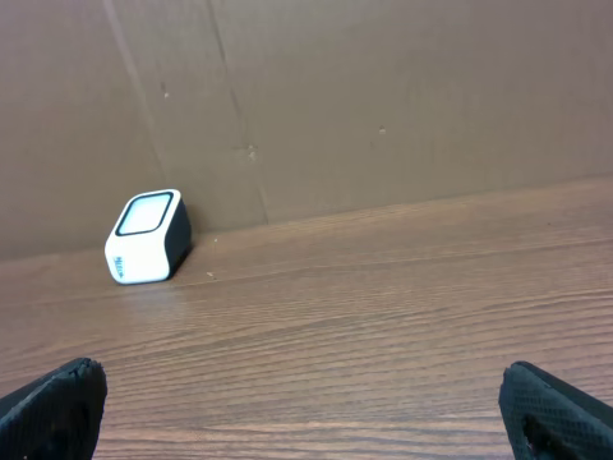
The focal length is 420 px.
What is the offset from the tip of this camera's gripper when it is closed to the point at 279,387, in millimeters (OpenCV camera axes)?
(-22, 96, 249)

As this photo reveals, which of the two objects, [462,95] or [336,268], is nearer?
[336,268]

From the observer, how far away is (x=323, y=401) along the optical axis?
0.321 metres

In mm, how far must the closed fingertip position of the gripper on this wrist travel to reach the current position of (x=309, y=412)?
244

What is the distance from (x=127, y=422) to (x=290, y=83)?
44.2 cm

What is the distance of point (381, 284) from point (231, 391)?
0.190m

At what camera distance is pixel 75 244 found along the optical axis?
738mm

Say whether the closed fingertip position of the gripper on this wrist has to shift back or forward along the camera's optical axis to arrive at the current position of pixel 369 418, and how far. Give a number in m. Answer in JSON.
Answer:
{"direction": "forward", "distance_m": 0.205}

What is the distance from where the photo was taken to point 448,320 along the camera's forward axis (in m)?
0.375

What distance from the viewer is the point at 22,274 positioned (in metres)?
0.679

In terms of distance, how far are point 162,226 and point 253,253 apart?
0.414 ft

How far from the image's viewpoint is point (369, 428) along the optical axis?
29.2 centimetres

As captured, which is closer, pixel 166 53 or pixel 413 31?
pixel 413 31

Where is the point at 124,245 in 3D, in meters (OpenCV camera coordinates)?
(-0.240, 0.021, 0.544)

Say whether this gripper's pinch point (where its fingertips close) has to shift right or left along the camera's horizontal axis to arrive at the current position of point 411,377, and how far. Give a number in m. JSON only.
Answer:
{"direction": "right", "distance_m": 0.083}

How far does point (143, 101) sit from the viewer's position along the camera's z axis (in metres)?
0.602

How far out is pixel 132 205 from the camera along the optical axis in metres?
0.605

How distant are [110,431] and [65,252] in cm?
48.8

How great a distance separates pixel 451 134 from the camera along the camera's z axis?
0.569 meters

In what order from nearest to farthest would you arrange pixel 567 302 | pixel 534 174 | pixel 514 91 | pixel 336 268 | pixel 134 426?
pixel 134 426 < pixel 567 302 < pixel 336 268 < pixel 514 91 < pixel 534 174

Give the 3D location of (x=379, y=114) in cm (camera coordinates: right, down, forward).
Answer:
(10.1, -15.9, 56.9)

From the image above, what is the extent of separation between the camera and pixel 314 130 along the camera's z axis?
591 millimetres

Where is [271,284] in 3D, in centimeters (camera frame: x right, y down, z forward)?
(-4.2, 6.4, 49.3)

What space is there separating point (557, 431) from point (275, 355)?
32.4 cm

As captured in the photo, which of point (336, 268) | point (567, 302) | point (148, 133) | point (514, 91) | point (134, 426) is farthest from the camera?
point (148, 133)

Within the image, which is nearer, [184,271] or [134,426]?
[134,426]

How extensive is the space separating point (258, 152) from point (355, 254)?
0.726 feet
